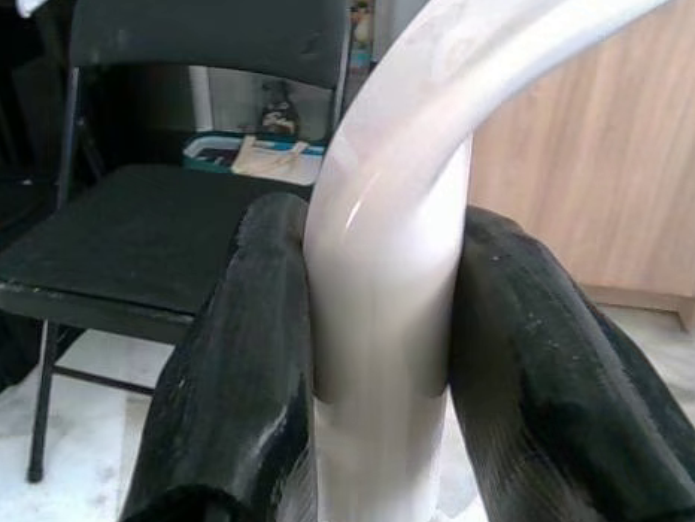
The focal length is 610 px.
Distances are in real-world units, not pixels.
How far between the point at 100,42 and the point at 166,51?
0.347ft

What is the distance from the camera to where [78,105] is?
2.956 feet

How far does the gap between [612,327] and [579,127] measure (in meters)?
1.110

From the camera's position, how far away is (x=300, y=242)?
0.080 m

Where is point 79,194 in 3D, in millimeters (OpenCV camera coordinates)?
(-419, -103, 918)

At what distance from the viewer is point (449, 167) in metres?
0.068

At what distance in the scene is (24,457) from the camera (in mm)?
1003

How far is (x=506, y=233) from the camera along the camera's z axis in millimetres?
82

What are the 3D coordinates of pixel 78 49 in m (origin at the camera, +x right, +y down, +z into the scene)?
(-0.406, -0.318, 0.875)

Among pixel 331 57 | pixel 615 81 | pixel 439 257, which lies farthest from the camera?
pixel 615 81

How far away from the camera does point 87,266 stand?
78.8cm

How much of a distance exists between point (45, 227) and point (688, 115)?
1.045 meters

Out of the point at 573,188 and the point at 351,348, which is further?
the point at 573,188

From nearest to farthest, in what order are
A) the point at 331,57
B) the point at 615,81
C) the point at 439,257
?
the point at 439,257, the point at 331,57, the point at 615,81

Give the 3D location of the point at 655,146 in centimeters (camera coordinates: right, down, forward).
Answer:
(53.7, -20.0, 107.7)

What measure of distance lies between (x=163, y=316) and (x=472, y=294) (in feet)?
2.258

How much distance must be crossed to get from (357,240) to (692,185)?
121.0cm

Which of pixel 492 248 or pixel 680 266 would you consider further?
pixel 680 266

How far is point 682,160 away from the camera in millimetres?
1083

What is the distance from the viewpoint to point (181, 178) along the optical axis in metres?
0.963

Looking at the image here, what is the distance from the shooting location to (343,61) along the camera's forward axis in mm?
818

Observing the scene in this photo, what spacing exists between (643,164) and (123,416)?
103.9 cm

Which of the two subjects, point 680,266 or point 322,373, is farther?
point 680,266
